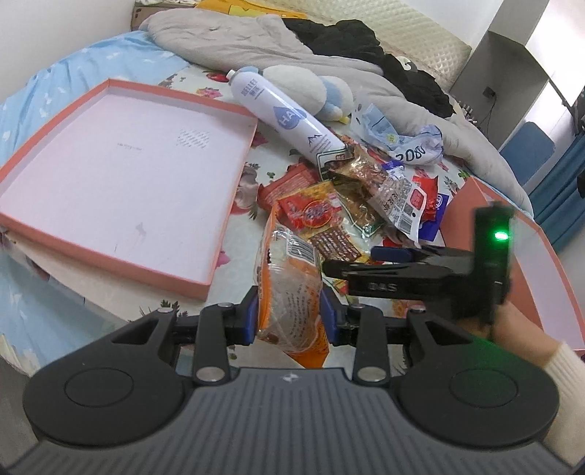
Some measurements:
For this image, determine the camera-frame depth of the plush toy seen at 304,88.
Looks like 42.9 cm.
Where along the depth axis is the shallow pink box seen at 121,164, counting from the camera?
Its depth is about 29.4 cm.
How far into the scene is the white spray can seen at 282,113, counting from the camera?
Maybe 38.6 cm.
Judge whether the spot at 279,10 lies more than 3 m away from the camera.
Nope.
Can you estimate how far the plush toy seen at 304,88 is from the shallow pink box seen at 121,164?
31.9 cm
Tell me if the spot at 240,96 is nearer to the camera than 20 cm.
Nope.
